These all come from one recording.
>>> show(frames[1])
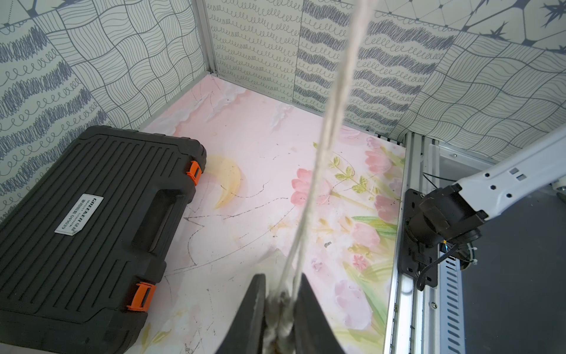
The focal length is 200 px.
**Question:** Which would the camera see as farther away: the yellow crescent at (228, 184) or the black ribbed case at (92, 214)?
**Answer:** The yellow crescent

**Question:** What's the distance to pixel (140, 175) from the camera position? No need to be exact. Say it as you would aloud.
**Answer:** Forty centimetres

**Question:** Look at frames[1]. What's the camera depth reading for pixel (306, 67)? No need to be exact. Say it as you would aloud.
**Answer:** Sixty-three centimetres

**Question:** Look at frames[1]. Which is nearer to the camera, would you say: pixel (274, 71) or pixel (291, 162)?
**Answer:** Pixel (291, 162)

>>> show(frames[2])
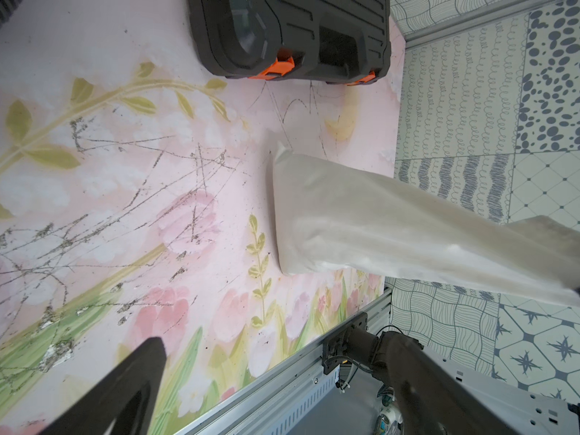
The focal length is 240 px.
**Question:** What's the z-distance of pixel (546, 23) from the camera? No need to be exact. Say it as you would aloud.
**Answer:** Sixty centimetres

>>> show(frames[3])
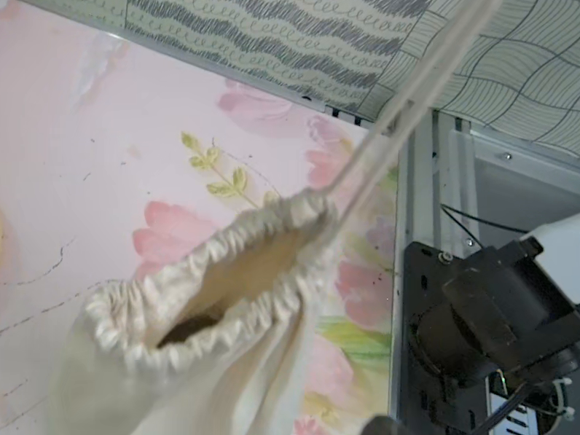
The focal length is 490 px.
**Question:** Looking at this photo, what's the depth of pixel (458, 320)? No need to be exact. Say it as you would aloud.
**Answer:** Forty-seven centimetres

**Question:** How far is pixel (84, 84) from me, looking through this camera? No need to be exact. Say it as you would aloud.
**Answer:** Fifty-four centimetres

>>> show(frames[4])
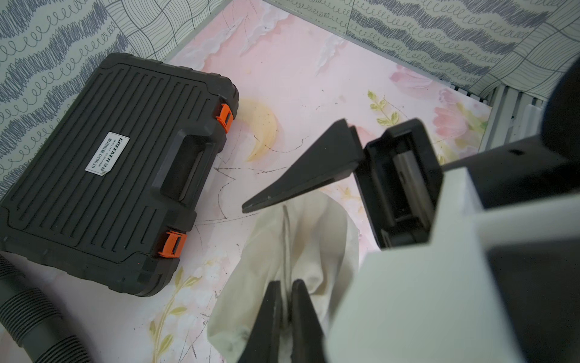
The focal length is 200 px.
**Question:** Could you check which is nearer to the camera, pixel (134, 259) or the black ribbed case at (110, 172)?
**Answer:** Pixel (134, 259)

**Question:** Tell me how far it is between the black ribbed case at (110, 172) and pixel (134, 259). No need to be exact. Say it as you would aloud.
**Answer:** Fourteen centimetres

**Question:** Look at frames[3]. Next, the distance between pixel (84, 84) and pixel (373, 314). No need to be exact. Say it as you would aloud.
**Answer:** Forty centimetres

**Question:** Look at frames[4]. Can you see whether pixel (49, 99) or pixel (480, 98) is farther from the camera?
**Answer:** Pixel (480, 98)

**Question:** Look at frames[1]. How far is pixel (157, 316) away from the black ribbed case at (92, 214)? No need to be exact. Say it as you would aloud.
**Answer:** Twenty centimetres

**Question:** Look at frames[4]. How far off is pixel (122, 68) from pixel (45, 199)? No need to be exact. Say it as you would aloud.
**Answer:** Twenty-five centimetres

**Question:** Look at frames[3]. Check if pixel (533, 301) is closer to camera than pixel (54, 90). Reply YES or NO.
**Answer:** YES

